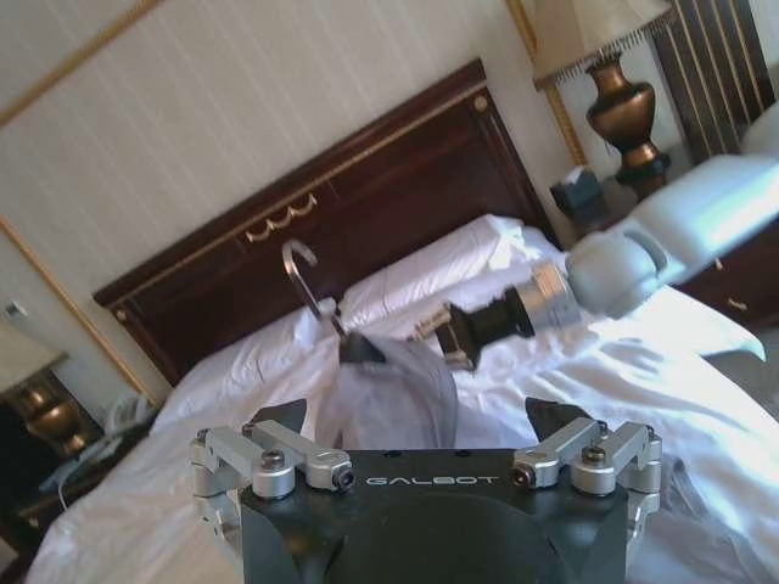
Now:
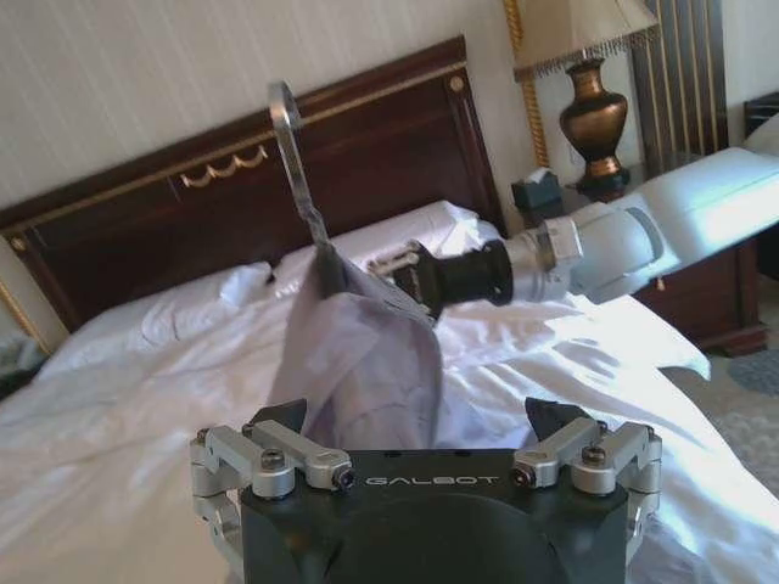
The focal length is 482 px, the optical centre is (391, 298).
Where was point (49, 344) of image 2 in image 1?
[156, 398]
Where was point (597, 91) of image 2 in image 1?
[619, 84]
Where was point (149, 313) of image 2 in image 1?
[236, 359]
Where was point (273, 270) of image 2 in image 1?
[338, 305]
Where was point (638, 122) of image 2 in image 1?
[672, 102]
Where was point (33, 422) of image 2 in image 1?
[157, 469]
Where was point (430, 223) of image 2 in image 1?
[475, 240]
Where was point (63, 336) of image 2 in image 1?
[168, 389]
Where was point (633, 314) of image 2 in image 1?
[678, 306]
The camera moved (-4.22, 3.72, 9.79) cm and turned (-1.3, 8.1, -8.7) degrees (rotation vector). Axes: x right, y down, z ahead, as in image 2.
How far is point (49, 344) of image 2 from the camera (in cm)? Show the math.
Match in image 1: (156, 398)
Lens distortion: small
Corrected for the turn = (156, 398) rotated by (1.3, -8.1, 8.7) degrees = (53, 350)
Shift in y = 350 - 344 = 6 px, too small to triangulate
Estimated depth ~ 216.5 cm
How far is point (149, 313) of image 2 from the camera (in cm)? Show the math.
Match in image 1: (236, 359)
Lens distortion: small
Corrected for the turn = (236, 359) rotated by (1.3, -8.1, 8.7) degrees = (150, 320)
Shift in y = 320 - 313 = 7 px, too small to triangulate
Estimated depth ~ 177.4 cm
